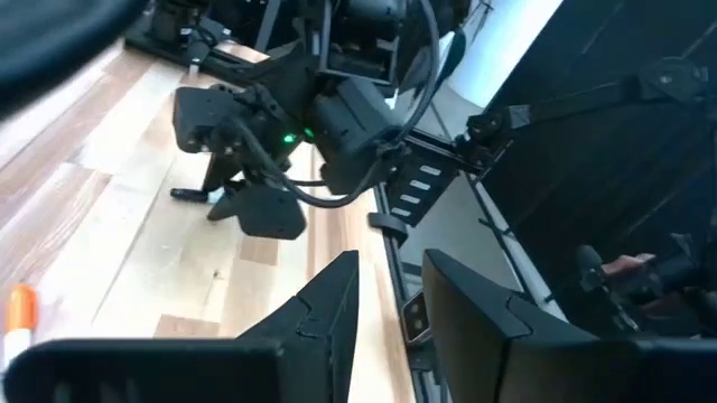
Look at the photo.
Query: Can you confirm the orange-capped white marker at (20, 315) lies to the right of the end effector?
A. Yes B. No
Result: B
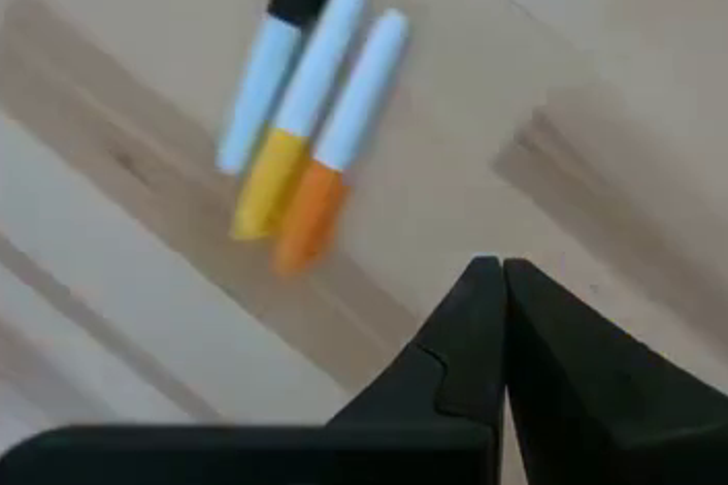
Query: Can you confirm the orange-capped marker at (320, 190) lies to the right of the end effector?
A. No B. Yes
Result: A
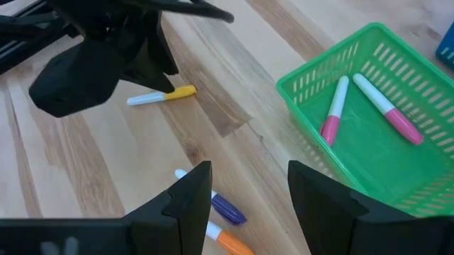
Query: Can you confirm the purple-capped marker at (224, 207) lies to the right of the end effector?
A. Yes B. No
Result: B
